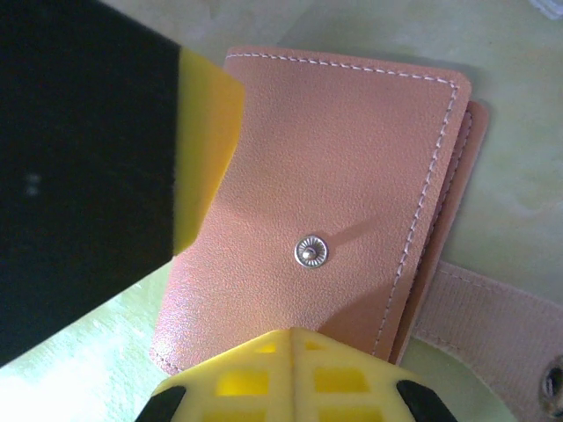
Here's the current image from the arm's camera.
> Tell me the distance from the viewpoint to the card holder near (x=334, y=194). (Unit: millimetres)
91 millimetres
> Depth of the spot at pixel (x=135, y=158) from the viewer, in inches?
1.8 inches
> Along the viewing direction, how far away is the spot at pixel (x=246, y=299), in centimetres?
9.8 centimetres
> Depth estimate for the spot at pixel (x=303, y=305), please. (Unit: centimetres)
9.2 centimetres
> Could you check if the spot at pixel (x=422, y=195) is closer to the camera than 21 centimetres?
Yes
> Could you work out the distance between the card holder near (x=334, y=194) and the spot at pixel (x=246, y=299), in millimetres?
39 millimetres
